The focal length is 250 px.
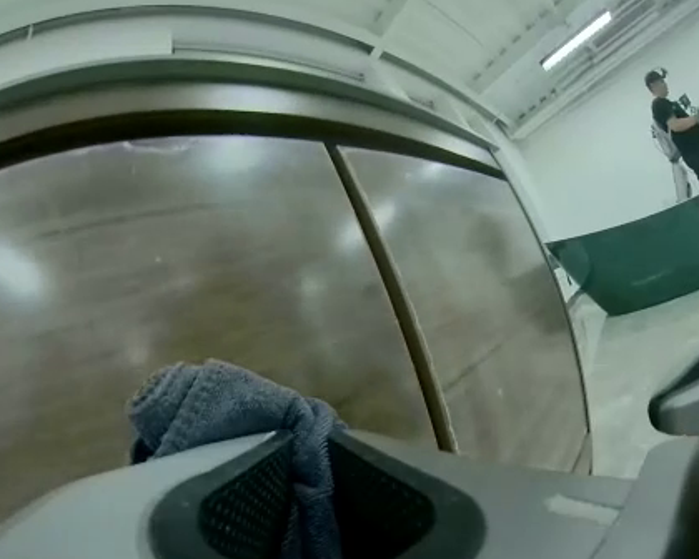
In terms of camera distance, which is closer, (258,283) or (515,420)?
(258,283)

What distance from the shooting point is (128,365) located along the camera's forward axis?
7.6 centimetres

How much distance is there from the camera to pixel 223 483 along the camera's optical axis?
4.9cm

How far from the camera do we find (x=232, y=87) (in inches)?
6.40

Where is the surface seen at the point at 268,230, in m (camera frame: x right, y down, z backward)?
(-0.045, -0.029, -0.137)

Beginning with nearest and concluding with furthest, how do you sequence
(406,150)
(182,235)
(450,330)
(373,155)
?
(182,235) < (450,330) < (373,155) < (406,150)

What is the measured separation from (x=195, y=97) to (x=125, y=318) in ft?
0.536

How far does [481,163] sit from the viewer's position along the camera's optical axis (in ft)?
1.207

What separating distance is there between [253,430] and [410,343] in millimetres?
112

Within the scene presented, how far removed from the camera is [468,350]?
7.50 inches

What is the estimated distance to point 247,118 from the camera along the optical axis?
16.2 centimetres

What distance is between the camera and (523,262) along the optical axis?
318mm

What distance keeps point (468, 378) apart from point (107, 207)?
0.261m

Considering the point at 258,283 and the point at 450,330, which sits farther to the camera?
the point at 450,330

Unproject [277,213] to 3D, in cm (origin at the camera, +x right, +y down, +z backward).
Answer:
(-4.2, -4.0, -14.4)

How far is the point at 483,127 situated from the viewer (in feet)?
9.826

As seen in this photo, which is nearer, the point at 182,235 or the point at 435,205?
the point at 182,235

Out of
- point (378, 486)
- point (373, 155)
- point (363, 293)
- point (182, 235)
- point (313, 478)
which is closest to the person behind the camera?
point (378, 486)

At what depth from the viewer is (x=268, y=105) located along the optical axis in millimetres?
173

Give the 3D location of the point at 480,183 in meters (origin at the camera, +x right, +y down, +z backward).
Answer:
(0.180, -0.132, -0.329)

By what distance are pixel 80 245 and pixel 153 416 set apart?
0.091 meters

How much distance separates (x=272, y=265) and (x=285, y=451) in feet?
0.301

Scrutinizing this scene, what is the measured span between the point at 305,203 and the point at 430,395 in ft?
0.494
